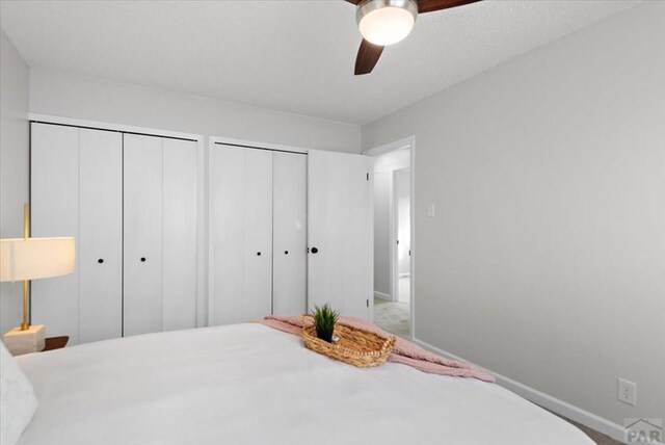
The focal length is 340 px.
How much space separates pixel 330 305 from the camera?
151 inches

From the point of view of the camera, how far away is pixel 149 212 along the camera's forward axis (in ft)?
10.2

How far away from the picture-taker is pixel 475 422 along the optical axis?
1.02 meters

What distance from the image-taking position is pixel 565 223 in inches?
88.4

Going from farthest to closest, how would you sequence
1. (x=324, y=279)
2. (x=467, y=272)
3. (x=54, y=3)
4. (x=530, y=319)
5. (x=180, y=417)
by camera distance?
(x=324, y=279)
(x=467, y=272)
(x=530, y=319)
(x=54, y=3)
(x=180, y=417)

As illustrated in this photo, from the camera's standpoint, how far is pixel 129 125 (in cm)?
307

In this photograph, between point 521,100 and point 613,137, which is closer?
point 613,137

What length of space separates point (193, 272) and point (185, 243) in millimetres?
294

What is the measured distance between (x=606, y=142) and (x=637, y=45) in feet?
1.79

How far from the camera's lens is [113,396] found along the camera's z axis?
1.17m

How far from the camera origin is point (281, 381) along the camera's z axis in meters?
1.28

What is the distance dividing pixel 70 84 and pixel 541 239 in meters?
3.93

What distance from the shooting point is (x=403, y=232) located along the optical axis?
282 inches

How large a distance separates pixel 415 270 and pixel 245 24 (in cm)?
257

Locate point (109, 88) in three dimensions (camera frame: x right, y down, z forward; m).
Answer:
(-1.98, -1.18, 3.02)

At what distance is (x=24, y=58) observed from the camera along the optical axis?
2.61 metres

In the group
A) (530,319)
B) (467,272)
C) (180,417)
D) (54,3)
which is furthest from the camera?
(467,272)

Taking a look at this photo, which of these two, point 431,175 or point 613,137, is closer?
point 613,137

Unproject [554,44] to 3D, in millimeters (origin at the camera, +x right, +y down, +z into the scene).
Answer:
(1500, -1205, 2307)

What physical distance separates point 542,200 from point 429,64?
4.33ft

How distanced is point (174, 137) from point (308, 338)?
2519 millimetres

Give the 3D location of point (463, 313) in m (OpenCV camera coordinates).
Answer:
(1.14, 0.79, 2.96)

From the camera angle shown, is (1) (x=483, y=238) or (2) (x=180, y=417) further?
(1) (x=483, y=238)
